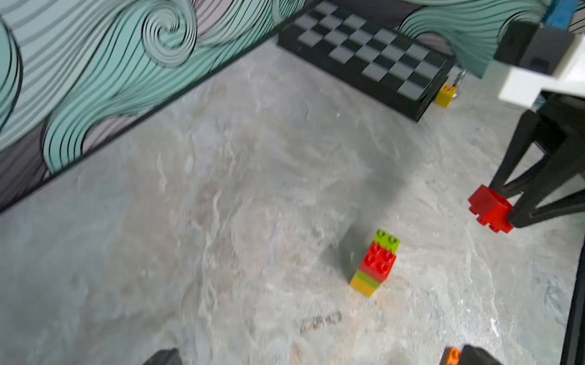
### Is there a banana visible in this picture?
No, there is no banana visible.

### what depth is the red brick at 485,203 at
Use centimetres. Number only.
26.1

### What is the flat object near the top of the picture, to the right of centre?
A black and grey checkered board

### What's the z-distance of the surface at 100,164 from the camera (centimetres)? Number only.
48.8

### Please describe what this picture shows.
A black gripper holds a red toy brick above a grey, marbled surface on which stand a small stack of colourful bricks and a checkered board, with a wavy patterned backdrop behind them.

